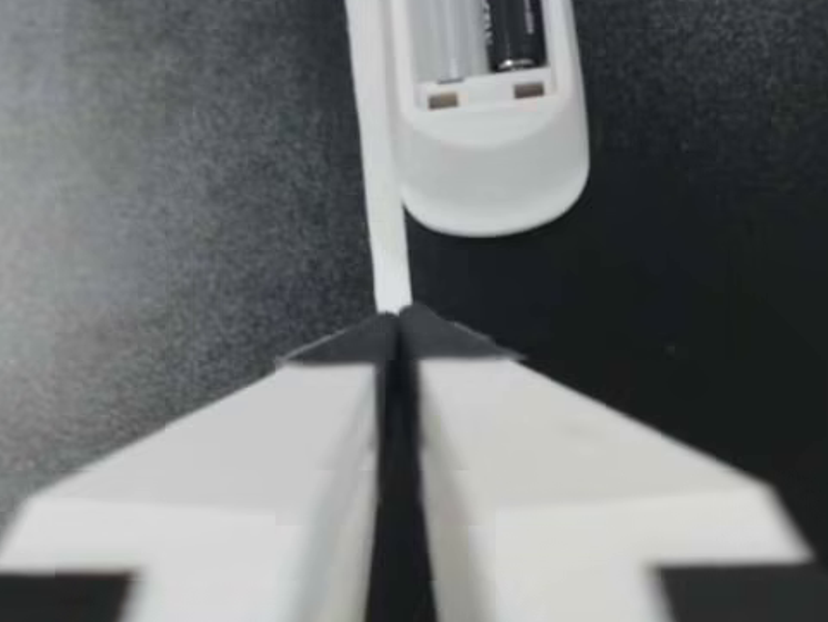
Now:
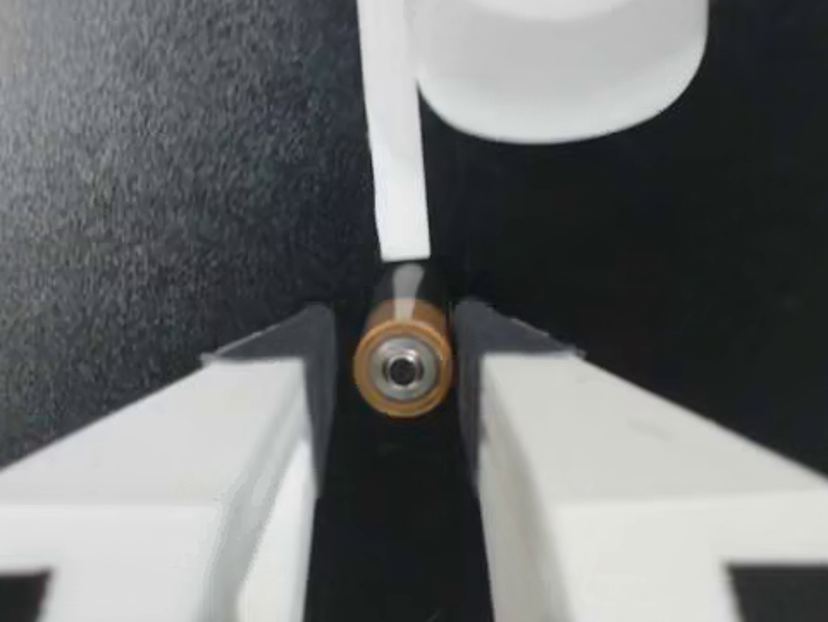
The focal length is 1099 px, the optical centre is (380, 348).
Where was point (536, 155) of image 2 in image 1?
[485, 249]
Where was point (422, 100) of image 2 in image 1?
[406, 212]
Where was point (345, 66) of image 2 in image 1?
[353, 193]
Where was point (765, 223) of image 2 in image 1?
[647, 291]
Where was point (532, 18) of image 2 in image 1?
[473, 148]
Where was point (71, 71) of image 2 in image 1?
[168, 202]
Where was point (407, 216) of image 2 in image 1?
[396, 291]
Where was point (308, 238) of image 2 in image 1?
[329, 311]
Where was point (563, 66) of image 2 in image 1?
[496, 180]
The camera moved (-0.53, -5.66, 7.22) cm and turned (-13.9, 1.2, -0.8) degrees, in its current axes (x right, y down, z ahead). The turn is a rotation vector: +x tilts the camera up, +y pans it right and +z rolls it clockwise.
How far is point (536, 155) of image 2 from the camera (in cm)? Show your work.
Match in image 1: (485, 249)
Lens distortion: small
With the camera's turn undone = (485, 249) rotated by (13.9, -1.2, 0.8) degrees = (470, -30)
Shift in y = -30 - 155 = -185 px
Pixels from centre = -30 - 348 = -378 px
Depth = (focal length × move down - pixels from centre × move ahead) / shift = (1099 × (-5.66) - (-378) × 7.22) / (-185) = (-6220.34 - (-2729.16)) / (-185) = -3491.18 / (-185) = 18.9 cm
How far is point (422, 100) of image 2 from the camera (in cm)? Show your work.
Match in image 1: (406, 212)
Lens distortion: small
With the camera's turn undone = (406, 212) rotated by (13.9, -1.2, 0.8) degrees = (388, -73)
Shift in y = -73 - 100 = -173 px
Pixels from centre = -73 - 348 = -421 px
Depth = (focal length × move down - pixels from centre × move ahead) / shift = (1099 × (-5.66) - (-421) × 7.22) / (-173) = (-6220.34 - (-3039.62)) / (-173) = -3180.72 / (-173) = 18.4 cm
